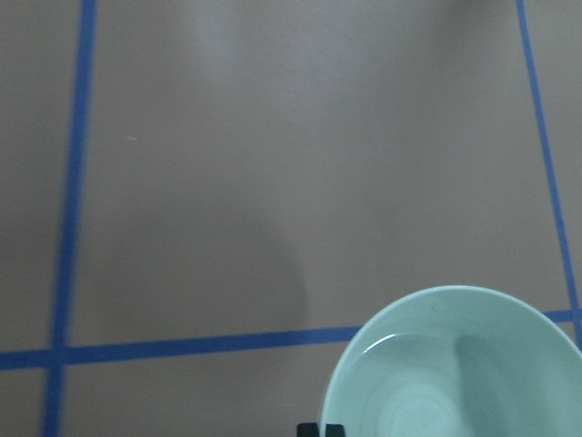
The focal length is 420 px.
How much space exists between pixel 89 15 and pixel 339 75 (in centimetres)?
18.9

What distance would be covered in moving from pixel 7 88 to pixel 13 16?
0.168ft

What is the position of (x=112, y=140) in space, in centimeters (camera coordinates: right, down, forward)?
(-11.8, -5.3, 27.9)

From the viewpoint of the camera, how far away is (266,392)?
28.0 centimetres

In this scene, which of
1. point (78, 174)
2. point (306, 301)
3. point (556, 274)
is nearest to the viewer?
point (78, 174)

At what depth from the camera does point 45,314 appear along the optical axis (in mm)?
247

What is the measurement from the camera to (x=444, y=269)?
345 mm

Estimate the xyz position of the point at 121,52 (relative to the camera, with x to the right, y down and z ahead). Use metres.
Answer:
(-0.118, -0.117, 0.293)

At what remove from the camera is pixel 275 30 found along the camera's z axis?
335 mm

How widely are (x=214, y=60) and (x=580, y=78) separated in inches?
15.42

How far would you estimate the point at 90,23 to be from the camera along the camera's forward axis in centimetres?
29.0

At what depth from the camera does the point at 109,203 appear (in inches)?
10.66

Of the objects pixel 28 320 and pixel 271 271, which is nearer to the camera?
pixel 28 320

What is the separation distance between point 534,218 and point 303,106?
23.8 cm

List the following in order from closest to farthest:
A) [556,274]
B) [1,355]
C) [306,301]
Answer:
1. [1,355]
2. [306,301]
3. [556,274]

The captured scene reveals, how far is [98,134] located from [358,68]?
21.1cm

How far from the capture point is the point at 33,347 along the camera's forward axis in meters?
0.242

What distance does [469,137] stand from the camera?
15.00 inches

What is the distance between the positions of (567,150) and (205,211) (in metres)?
0.365

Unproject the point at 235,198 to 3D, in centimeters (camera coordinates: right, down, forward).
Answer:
(-4.0, -1.6, 29.9)

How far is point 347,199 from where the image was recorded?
32.8 cm

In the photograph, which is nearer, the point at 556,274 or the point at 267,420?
the point at 267,420

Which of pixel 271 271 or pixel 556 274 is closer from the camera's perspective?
pixel 271 271
